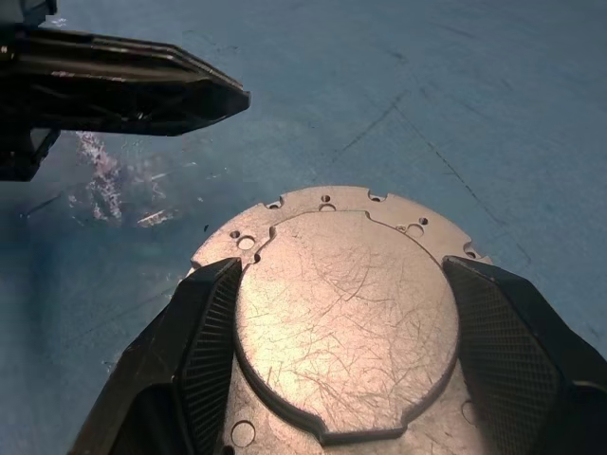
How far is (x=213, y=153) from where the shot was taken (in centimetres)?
18.3

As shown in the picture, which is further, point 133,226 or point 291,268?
point 133,226

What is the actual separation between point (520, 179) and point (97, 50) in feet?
0.60

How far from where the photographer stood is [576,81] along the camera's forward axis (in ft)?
0.79

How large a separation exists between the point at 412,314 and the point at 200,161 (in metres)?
0.13

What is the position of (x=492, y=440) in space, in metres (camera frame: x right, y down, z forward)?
(0.040, 0.044, 0.077)

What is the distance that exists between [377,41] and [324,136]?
0.12m

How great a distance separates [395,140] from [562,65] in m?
0.15

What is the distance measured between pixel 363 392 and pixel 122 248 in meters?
0.11

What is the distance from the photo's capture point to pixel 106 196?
164 millimetres

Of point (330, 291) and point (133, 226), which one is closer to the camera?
point (330, 291)

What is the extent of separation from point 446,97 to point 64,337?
0.744 feet

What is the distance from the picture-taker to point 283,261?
0.10 meters

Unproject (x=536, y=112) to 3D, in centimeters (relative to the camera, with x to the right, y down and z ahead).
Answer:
(14.0, -6.8, 21.9)

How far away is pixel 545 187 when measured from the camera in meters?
0.18

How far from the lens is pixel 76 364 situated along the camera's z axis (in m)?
0.12

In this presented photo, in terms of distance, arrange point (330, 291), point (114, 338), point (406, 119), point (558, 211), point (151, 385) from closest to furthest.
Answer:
1. point (151, 385)
2. point (330, 291)
3. point (114, 338)
4. point (558, 211)
5. point (406, 119)

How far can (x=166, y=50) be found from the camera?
0.11 m

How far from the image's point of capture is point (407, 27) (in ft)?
0.91

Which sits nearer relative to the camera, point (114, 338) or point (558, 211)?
point (114, 338)

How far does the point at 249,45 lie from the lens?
24.2 centimetres

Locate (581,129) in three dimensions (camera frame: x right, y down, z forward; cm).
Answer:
(16.0, -5.6, 21.0)

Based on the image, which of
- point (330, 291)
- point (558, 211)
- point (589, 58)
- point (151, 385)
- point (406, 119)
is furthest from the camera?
point (589, 58)
